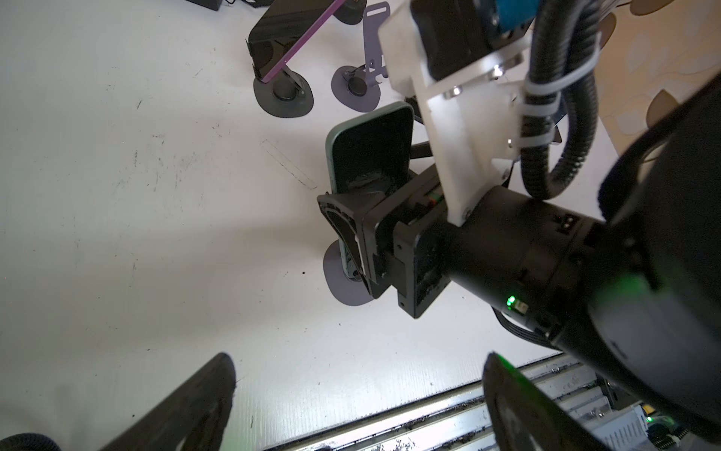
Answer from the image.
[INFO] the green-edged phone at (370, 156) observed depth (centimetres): 18
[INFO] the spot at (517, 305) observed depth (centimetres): 11
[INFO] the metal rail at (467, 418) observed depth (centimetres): 30
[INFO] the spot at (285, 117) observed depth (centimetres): 36
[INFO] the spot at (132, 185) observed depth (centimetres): 27
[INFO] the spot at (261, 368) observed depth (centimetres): 26
